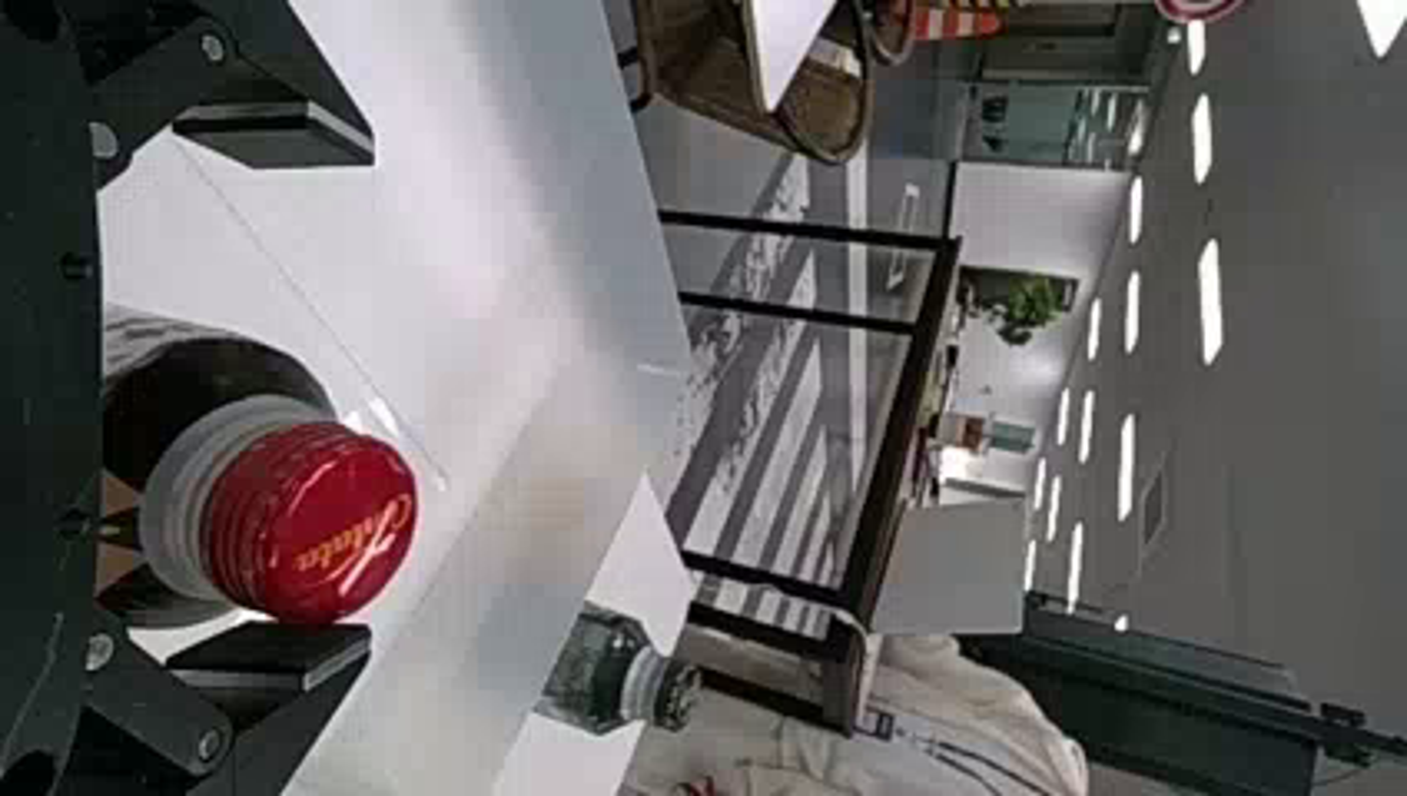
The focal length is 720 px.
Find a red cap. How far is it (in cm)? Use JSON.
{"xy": [310, 509], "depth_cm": 13.4}
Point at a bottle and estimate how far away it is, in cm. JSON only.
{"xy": [260, 505], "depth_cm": 13.0}
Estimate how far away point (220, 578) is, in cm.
13.1
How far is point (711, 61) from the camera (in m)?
1.385
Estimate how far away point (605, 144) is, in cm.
33.3
